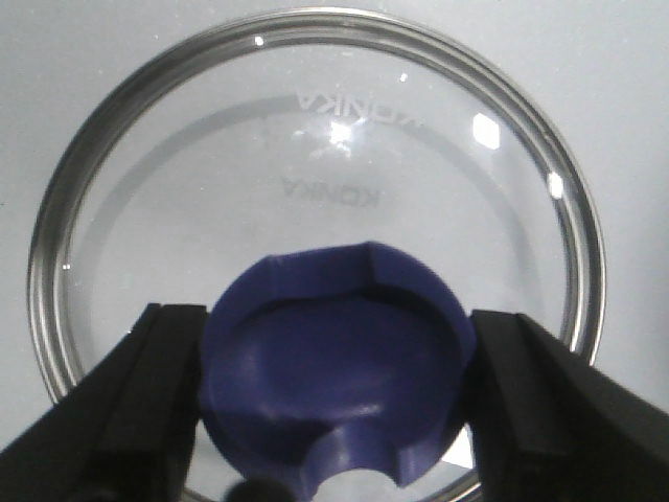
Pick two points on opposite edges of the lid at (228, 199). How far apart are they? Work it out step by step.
True span ≈ 15.3 cm
Edges: (39, 214), (578, 174)
Span in the image = √((578 − 39)² + (214 − 174)²) = 540 px
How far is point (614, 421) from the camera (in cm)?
7.3
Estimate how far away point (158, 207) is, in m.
0.176
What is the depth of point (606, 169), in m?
0.181
